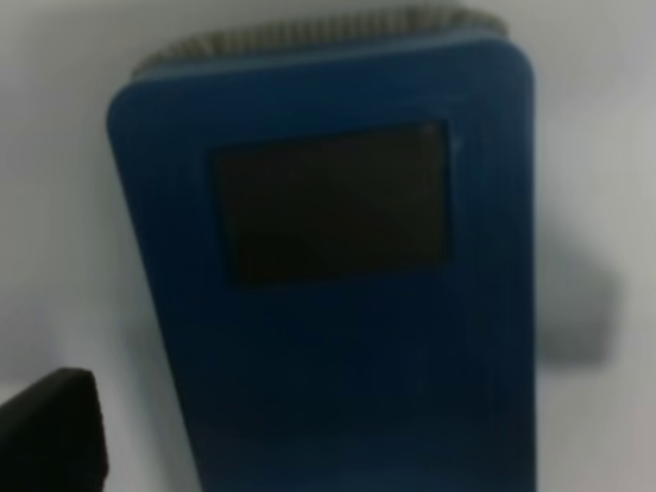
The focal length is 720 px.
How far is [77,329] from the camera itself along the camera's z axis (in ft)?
0.40

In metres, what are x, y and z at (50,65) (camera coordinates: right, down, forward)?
(-0.041, -0.027, 0.108)

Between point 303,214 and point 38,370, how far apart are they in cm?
5.9

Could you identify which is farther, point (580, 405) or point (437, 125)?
point (580, 405)

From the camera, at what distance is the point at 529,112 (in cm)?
9.3

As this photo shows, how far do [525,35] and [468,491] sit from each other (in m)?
0.07

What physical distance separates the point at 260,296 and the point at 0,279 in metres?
0.04

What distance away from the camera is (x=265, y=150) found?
0.310ft

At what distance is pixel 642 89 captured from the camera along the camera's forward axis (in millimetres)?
110

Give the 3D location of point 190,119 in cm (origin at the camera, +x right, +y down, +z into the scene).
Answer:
(-1.8, -1.6, 9.3)

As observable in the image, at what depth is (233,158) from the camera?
0.10 m

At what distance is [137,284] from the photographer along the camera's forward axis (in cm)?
11.9

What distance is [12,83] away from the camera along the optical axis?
109 mm

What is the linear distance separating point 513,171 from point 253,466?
0.06 meters

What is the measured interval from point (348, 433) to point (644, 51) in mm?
73

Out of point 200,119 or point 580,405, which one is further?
point 580,405

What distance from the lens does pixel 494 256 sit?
100 mm

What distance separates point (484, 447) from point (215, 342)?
1.74 inches

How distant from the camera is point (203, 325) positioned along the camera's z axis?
0.343ft

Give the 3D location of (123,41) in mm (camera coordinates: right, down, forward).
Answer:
(-30, -30, 107)
